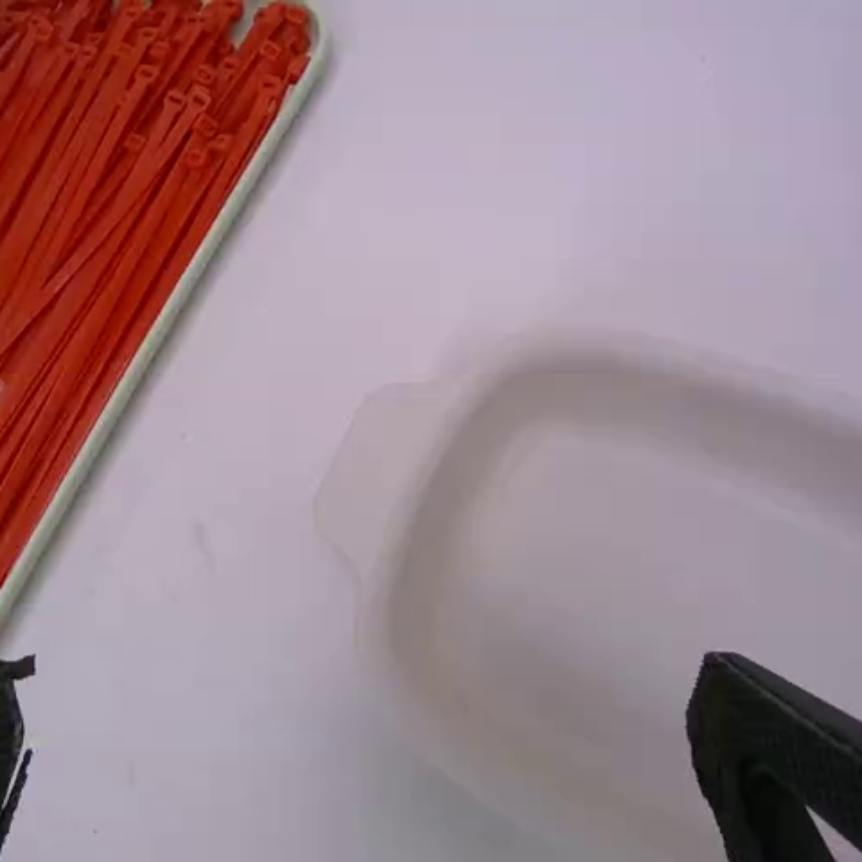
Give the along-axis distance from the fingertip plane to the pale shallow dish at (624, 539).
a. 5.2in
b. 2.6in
a. 5.2in

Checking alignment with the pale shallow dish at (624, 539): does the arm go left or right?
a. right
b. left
a. right

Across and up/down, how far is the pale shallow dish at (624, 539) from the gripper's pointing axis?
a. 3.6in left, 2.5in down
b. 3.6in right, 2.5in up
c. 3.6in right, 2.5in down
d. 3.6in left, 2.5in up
c. 3.6in right, 2.5in down

